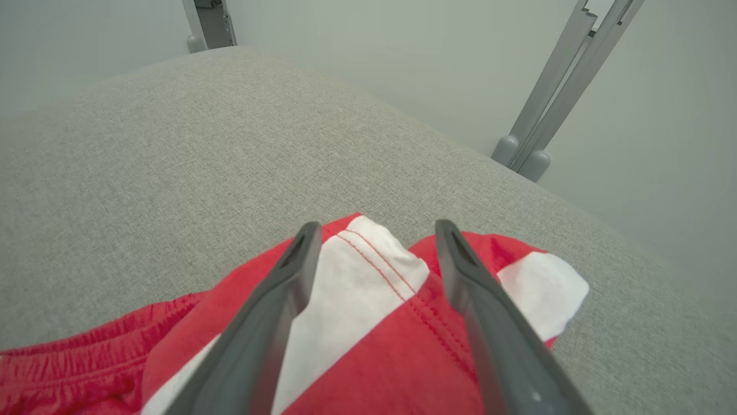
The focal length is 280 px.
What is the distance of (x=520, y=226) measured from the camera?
0.243 meters

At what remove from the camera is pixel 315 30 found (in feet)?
2.416

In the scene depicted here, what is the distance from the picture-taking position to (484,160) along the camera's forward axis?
0.315 meters

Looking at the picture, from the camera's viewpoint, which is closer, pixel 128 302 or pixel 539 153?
pixel 128 302

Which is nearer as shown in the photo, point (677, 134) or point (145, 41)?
point (677, 134)

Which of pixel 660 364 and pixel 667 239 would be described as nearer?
pixel 660 364

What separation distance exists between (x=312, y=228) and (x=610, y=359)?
8.19 inches

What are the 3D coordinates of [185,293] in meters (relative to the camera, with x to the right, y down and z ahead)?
(-0.116, 0.055, 0.178)

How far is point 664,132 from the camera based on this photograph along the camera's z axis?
1.352 ft

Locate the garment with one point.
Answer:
(368, 323)

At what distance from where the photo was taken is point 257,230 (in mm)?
211

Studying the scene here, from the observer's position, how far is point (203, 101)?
32.2cm

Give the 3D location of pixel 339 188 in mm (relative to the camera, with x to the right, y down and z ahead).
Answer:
(-25, -15, 247)

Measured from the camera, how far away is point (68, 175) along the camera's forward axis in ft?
0.778

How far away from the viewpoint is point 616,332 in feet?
0.615

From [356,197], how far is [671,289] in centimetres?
27.4

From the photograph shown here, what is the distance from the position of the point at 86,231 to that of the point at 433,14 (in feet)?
1.999

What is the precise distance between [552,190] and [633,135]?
0.542ft
